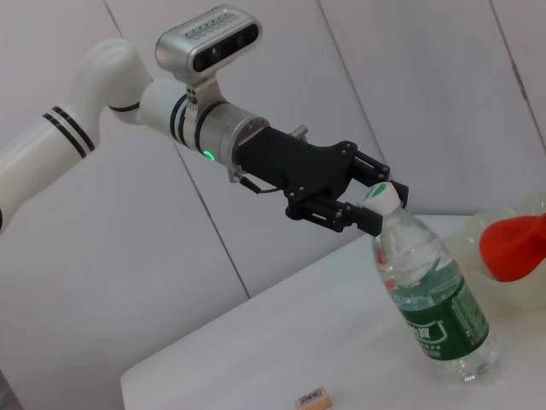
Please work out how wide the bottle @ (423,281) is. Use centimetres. Somewhere near 6.0 cm.
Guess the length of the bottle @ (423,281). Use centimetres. around 18.5 cm
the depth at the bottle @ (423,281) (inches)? The bottle @ (423,281) sits about 16.4 in away.
